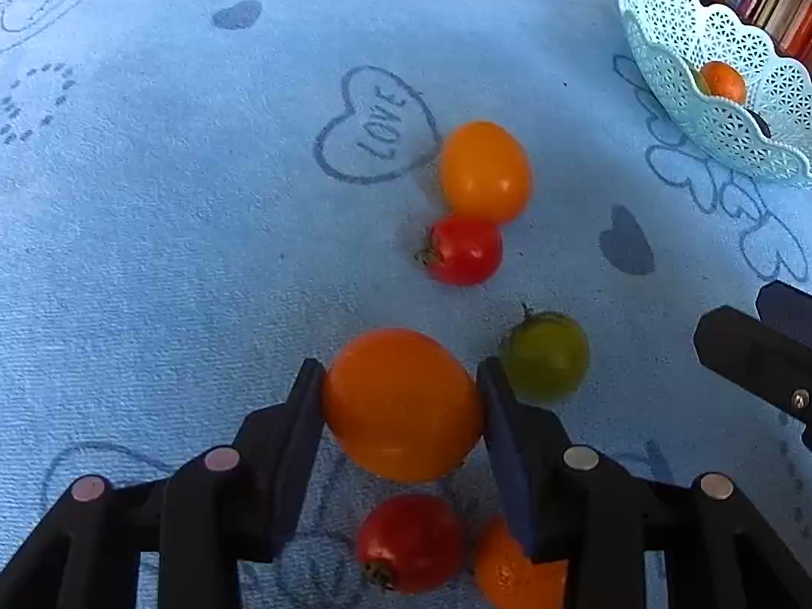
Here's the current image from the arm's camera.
depth of the red tomato near (412, 541) -> 100 millimeters.
How far is the cloth near (114, 193) from where the picture was taken? -> 162 millimeters.
Tell me the distance between the cloth near (114, 193) and the orange fruit near (399, 401). -> 143 millimeters.
I'm curious how wide the orange fruit near (399, 401) is. -> 39 millimeters.
